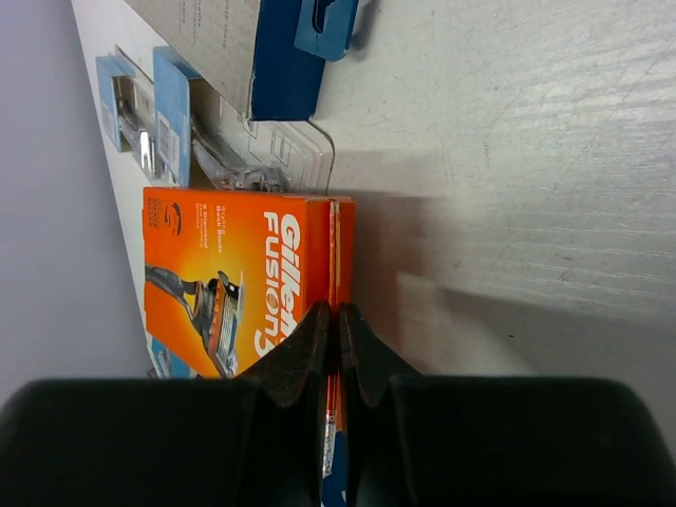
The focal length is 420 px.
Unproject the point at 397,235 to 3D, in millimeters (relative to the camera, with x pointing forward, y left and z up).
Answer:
(165, -24, 7)

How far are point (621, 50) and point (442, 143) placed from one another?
0.180 ft

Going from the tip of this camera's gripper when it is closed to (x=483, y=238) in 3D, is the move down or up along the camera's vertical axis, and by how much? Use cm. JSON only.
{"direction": "up", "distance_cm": 2.3}

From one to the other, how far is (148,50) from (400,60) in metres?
0.311

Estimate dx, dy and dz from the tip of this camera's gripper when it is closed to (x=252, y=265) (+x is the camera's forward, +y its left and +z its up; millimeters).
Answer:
(26, 32, 13)

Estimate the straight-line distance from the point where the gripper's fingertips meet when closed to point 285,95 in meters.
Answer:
0.091

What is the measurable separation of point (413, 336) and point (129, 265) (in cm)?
67.1

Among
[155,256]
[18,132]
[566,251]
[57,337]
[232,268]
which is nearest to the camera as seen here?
[566,251]

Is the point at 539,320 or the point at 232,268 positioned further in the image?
the point at 232,268

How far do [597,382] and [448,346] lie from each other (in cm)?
12.7

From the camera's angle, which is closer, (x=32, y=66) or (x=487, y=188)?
(x=487, y=188)

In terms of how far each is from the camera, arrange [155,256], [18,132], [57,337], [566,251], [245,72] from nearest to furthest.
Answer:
[566,251]
[245,72]
[155,256]
[18,132]
[57,337]

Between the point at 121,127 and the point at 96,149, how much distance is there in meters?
0.301

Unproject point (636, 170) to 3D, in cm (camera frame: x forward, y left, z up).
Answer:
(9.7, -7.1, 1.9)

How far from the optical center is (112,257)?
70.0cm

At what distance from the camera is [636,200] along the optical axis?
0.321ft

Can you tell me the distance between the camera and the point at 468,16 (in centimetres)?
12.1

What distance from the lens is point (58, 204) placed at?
64.6 centimetres

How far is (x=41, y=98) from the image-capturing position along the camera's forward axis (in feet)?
2.027

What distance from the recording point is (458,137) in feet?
0.437

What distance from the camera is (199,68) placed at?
0.201 m

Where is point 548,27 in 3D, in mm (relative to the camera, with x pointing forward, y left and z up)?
(105, -54, 57)

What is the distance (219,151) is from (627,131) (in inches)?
8.86

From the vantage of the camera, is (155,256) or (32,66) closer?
(155,256)

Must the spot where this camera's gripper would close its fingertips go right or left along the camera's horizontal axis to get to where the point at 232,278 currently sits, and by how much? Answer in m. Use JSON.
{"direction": "left", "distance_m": 0.044}

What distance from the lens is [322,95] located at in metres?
0.183

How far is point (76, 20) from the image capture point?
0.585 meters
